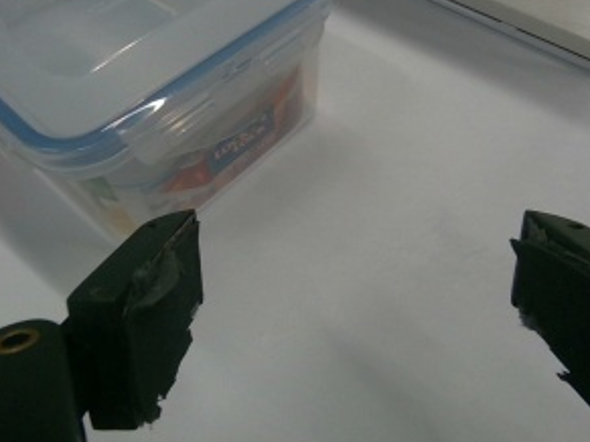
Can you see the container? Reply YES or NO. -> YES
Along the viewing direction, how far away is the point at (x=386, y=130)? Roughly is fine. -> 8 inches
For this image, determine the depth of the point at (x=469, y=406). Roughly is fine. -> 6 inches
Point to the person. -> I'd need a view that shows the person, and this one doesn't.
